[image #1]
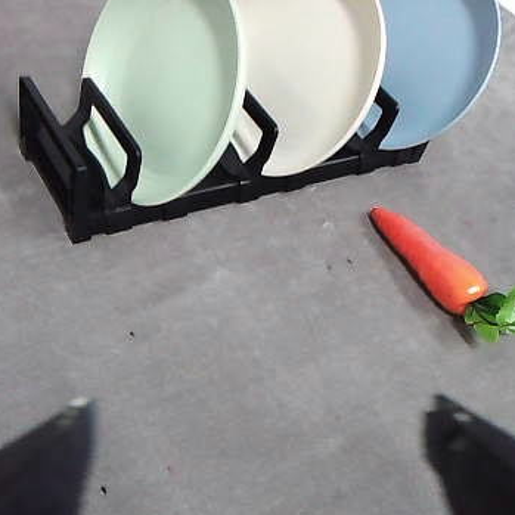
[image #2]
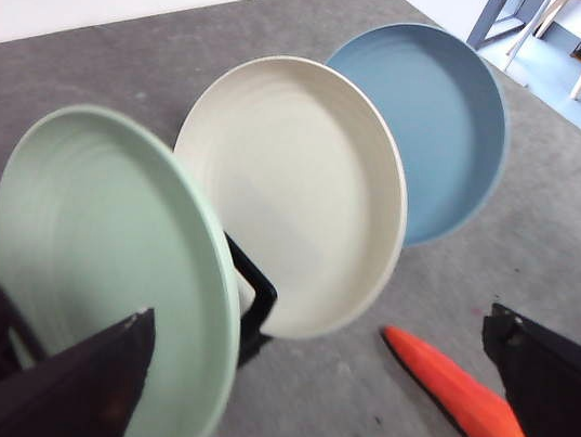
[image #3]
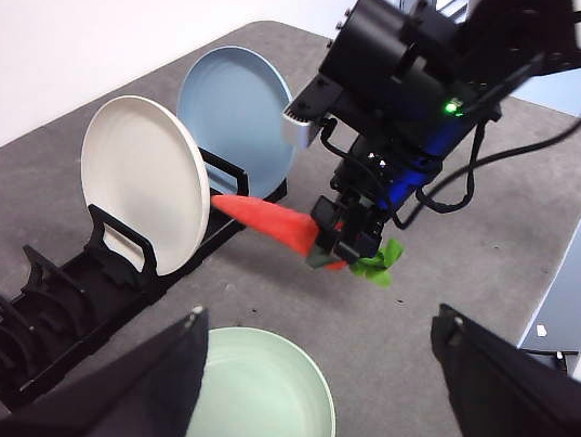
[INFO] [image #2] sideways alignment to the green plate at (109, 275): left by 132 mm
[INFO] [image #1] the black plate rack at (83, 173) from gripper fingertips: 395 mm
